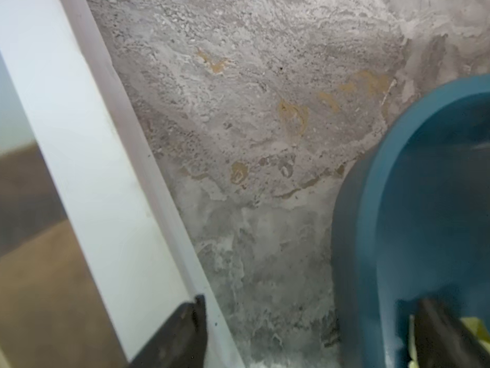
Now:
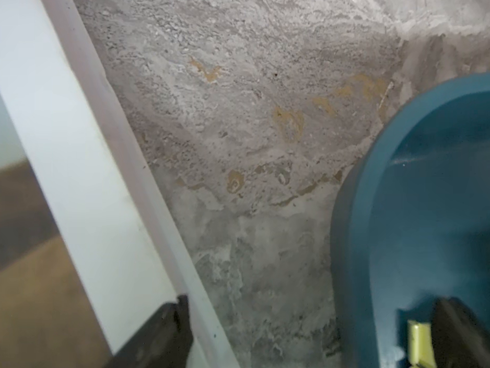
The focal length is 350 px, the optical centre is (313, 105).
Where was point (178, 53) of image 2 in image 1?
[185, 44]
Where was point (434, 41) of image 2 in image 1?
[437, 41]
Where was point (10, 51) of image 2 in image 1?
[21, 34]
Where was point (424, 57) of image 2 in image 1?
[427, 56]
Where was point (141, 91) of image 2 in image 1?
[146, 80]
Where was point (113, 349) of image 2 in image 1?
[120, 336]
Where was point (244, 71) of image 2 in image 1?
[250, 64]
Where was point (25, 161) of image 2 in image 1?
[34, 145]
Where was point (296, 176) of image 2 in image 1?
[299, 169]
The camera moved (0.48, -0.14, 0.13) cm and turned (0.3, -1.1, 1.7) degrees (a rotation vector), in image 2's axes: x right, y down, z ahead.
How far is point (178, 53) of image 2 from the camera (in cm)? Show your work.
Same point in image 1: (185, 44)
Lens distortion: small
Corrected for the turn = (185, 44) rotated by (-0.3, 1.1, -1.7) degrees = (191, 50)
Parallax in x = 191 − 178 = 13 px
Pixels from centre = 191 − 313 = -122 px
Depth = (focal length × move right − pixels from centre × move ahead) ÷ parallax = (350 × 0.48 − (-122) × 0.13) ÷ 13 = (168 − (-15.86)) ÷ 13 = 183.86 ÷ 13 = 14.1 cm
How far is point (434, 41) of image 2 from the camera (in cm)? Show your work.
Same point in image 1: (437, 41)
Lens distortion: small
Corrected for the turn = (437, 41) rotated by (-0.3, 1.1, -1.7) degrees = (443, 39)
Parallax in x = 443 − 434 = 9 px, too small to triangulate
Depth ≈ 17.7 cm
